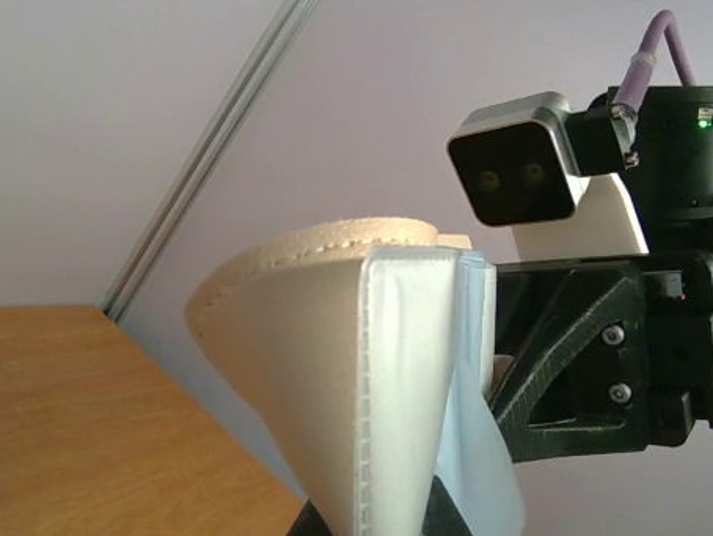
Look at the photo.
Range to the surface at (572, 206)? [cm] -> about 22.3 centimeters
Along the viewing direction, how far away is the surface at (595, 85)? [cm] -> about 75.1 centimeters
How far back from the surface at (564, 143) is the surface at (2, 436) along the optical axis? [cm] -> about 38.1 centimeters
